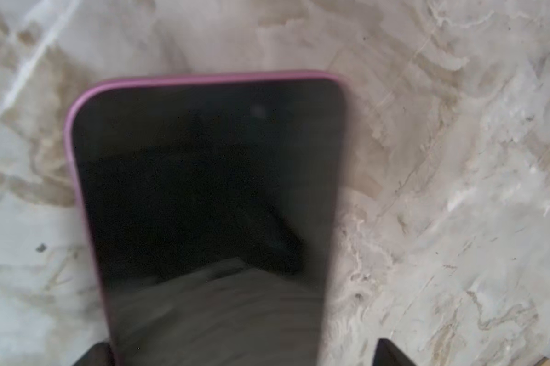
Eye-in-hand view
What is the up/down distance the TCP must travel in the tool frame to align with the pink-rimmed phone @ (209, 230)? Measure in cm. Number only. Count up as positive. +3.0
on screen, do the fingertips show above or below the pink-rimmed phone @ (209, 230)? below
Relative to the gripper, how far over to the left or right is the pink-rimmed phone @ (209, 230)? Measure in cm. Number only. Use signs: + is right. -1.1
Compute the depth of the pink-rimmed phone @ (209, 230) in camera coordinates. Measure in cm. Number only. 10.0
